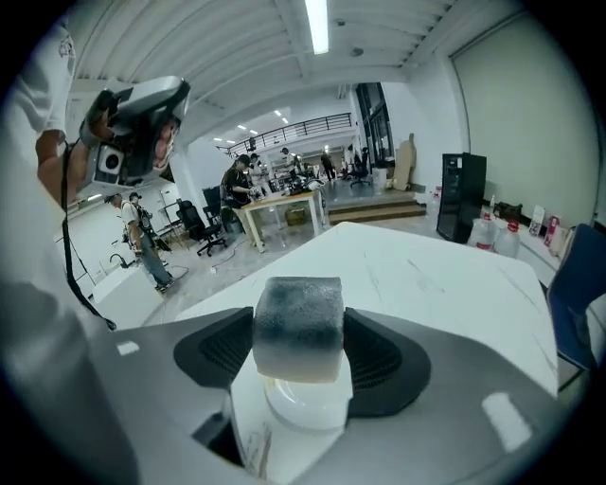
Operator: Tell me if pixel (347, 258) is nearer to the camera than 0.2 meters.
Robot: no
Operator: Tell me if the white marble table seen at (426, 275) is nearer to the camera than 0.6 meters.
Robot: yes
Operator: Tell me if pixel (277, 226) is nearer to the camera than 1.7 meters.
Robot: no
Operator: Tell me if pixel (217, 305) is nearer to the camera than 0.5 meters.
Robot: yes
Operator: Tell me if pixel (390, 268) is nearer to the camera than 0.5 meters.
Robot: yes
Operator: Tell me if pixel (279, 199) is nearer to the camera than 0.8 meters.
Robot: no
